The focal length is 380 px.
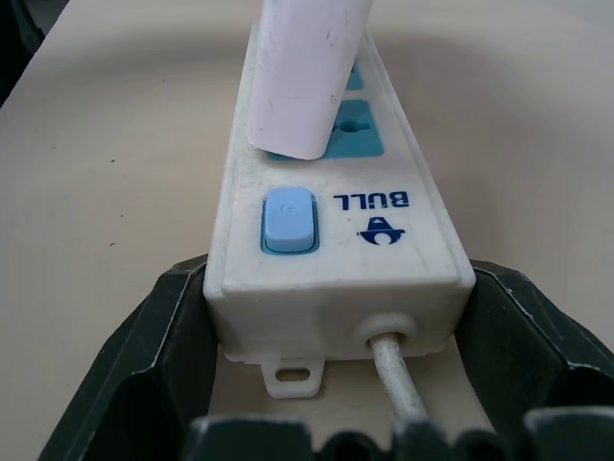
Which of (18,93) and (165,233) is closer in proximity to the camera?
(165,233)

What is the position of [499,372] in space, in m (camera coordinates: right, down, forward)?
(0.037, 0.026, 0.069)

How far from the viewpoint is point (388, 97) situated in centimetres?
11.9

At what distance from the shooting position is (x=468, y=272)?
7.3 cm

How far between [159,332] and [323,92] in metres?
0.061

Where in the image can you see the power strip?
(331, 239)

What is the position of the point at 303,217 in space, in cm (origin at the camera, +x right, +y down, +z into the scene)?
(0.0, -0.3, 8.0)

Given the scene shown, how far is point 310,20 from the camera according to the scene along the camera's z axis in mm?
75

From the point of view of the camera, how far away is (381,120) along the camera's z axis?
10.8 cm

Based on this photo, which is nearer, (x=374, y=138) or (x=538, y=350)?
(x=538, y=350)

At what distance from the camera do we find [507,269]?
0.076m

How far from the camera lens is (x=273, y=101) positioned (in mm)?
87

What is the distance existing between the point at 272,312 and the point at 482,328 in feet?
0.136

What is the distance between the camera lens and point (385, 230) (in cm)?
8.0

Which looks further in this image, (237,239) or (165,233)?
(165,233)

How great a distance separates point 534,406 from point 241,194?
0.071 metres

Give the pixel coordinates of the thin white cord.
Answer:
(392,369)

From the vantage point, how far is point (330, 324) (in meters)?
0.079

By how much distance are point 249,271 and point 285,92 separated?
4.1 centimetres
